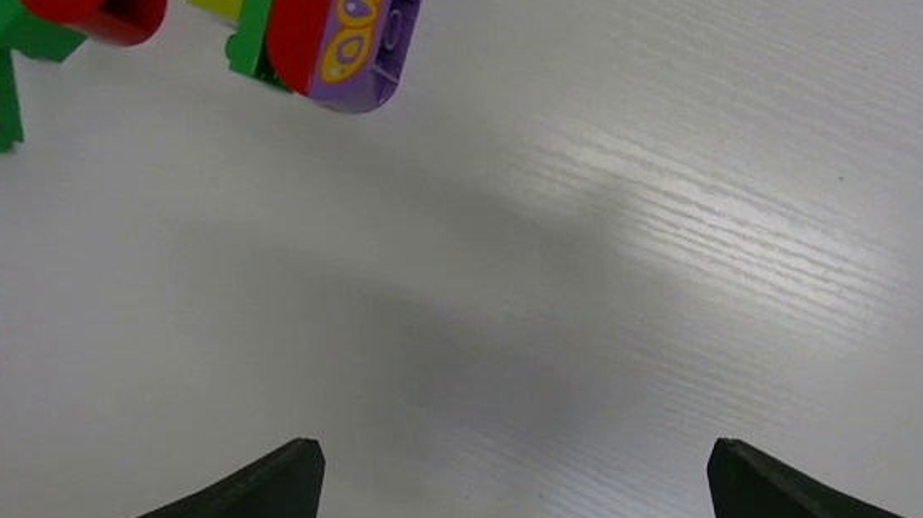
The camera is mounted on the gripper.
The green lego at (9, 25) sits 24 centimetres from the gripper's fingertips.
